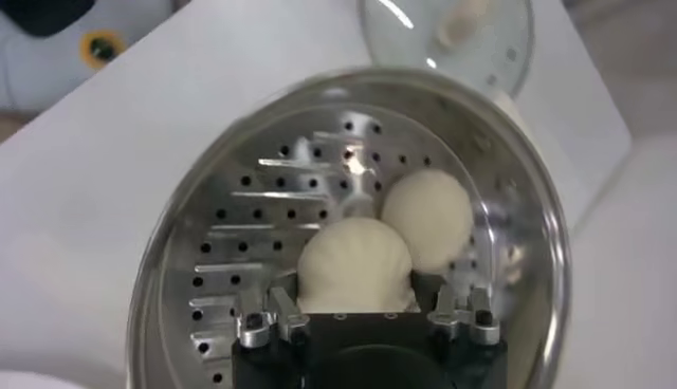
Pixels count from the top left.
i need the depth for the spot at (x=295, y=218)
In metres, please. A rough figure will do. 0.26 metres
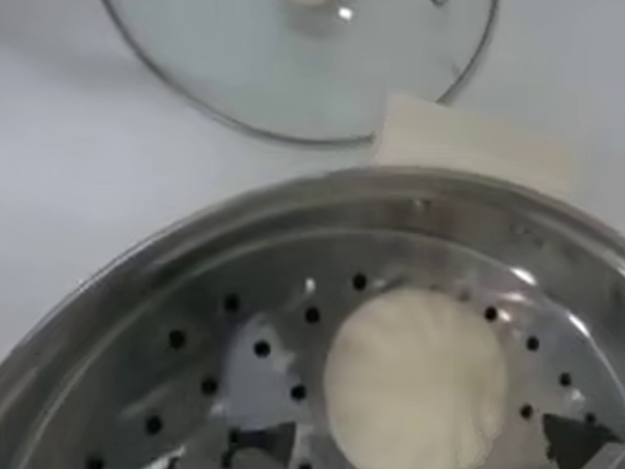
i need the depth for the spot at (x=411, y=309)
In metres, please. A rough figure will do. 0.25 metres
